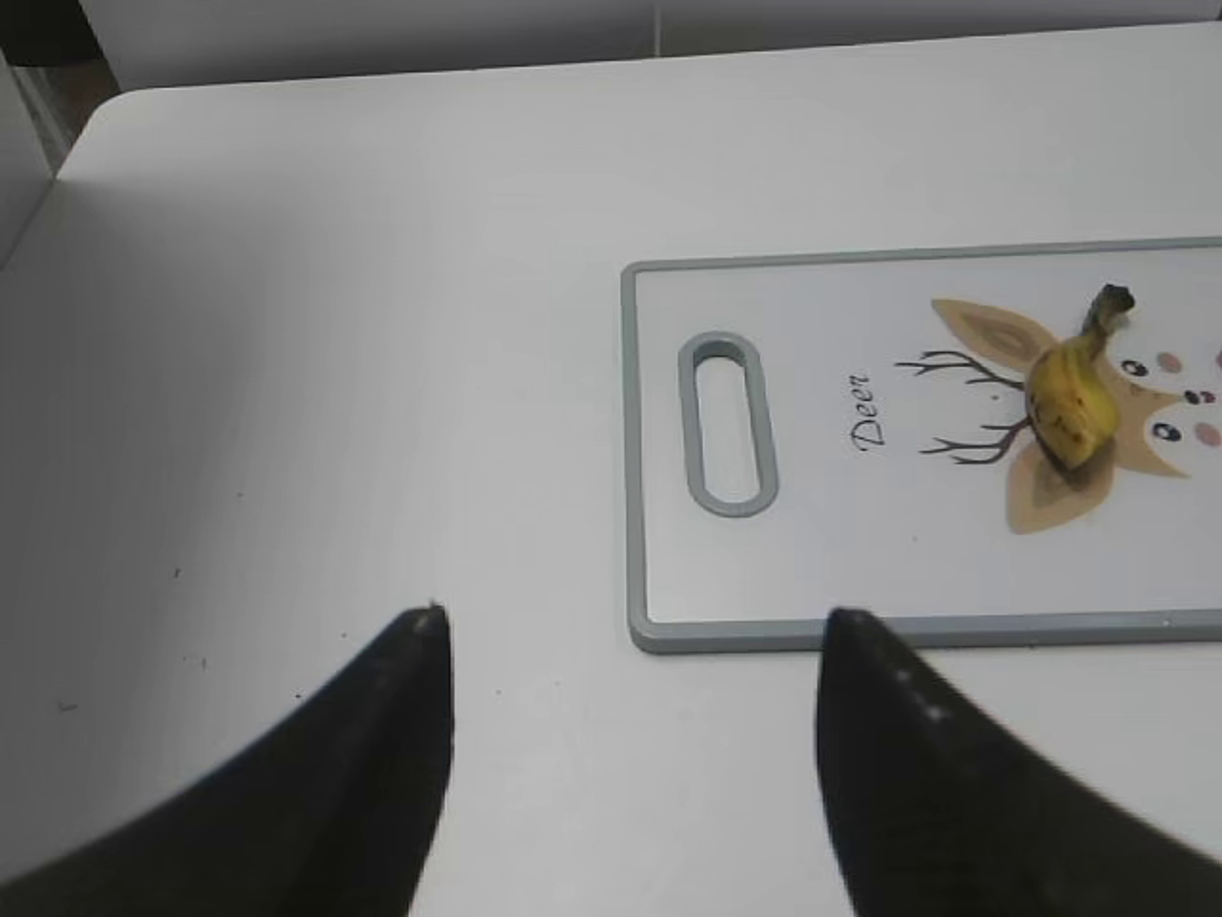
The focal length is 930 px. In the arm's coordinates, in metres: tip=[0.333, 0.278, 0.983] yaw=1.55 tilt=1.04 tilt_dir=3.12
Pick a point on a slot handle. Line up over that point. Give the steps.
Slot handle: at (726, 421)
Going straight down, the gripper lands: below the image
Gap right in the image ≈ 0.050 m
Gap up in the image ≈ 0.232 m
Image right, in the arm's axes = (cos(yaw), sin(yaw)) = (cos(1.55), sin(1.55)) = (0.021, 1.000)
Image up, in the arm's axes = (-sin(yaw), cos(yaw)) = (-1.000, 0.021)
Move = gap right × image right + gap up × image up = 0.050 × (0.021, 1.000) + 0.232 × (-1.000, 0.021) = (-0.231, 0.055) m
New position = tip + move = (0.333, 0.278) + (-0.231, 0.055) = (0.102, 0.333) m
Length of the move = √((-0.231)² + 0.055²) = 0.237 m
Lined up to begin with (within 0.02 m)? 0.237 ≥ 0.02, so no
